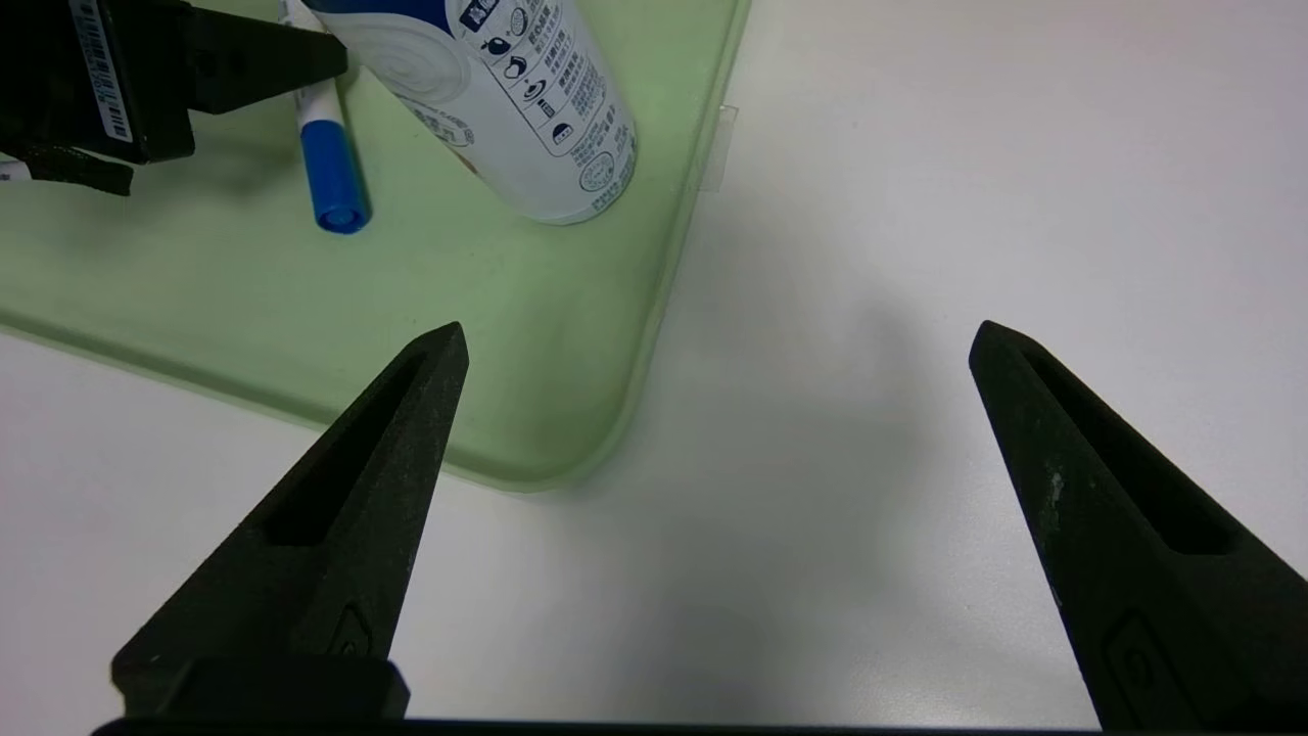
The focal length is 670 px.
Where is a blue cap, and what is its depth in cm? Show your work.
Location: (342, 216)
Edges: (316, 121), (348, 233)
Apparent size = √((348 − 316)² + (233 − 121)²) = 116 px
Actual size ≈ 4.0 cm
Distance from the camera = focal length × actual size ÷ apparent size = 670 × 4.0 ÷ 116 = 23.1 cm
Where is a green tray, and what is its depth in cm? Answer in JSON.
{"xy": [184, 282], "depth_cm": 25.4}
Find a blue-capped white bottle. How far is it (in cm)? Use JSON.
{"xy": [493, 64], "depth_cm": 14.1}
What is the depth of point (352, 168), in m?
0.23
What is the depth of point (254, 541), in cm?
7.0
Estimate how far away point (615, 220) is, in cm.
21.7
